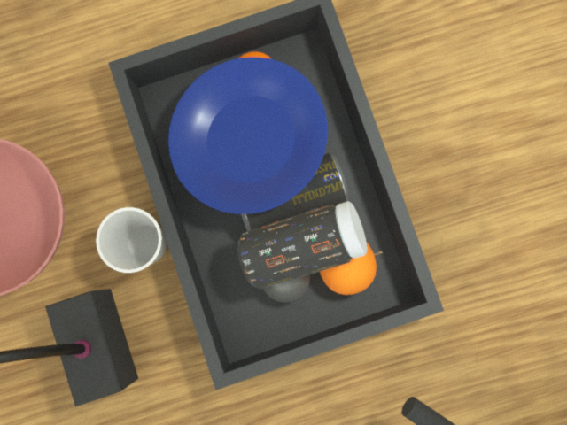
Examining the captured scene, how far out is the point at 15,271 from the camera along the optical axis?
29.95 inches

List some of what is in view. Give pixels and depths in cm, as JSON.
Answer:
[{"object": "jar", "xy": [301, 245], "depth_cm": 65.4}, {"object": "plate", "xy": [248, 135], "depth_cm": 72.6}]

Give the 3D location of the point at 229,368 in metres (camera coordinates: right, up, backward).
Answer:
(-0.060, -0.174, -0.719)

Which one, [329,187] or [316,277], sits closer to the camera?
[329,187]

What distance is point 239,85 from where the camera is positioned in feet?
2.405

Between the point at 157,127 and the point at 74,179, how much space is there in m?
0.118

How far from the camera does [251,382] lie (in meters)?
0.767

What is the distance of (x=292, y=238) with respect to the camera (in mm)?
658

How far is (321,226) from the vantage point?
0.651 m

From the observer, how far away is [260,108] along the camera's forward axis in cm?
73.0

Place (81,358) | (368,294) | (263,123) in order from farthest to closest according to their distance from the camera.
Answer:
(368,294), (263,123), (81,358)

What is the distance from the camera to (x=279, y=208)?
2.355ft

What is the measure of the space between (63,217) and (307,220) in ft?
0.906

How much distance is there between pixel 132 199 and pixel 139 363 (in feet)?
0.643

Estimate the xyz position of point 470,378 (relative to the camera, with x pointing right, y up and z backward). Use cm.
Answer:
(22.2, -19.7, -76.7)

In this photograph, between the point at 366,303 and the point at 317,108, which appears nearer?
the point at 317,108

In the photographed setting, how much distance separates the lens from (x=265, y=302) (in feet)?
2.533

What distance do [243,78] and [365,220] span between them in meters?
0.222
